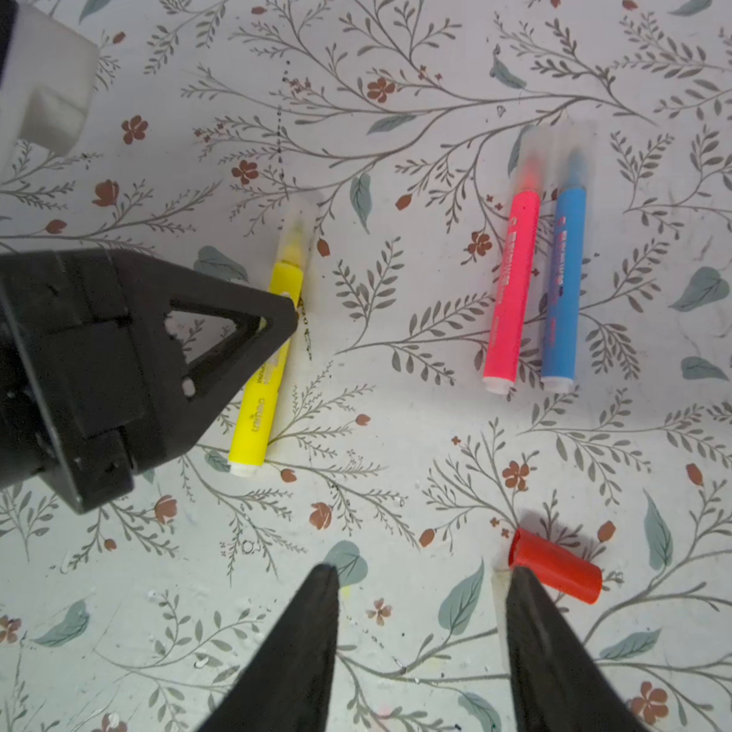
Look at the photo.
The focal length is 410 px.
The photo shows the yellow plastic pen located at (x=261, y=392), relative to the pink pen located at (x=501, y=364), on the left.
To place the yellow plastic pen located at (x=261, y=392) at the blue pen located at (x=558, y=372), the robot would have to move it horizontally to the right in the image.
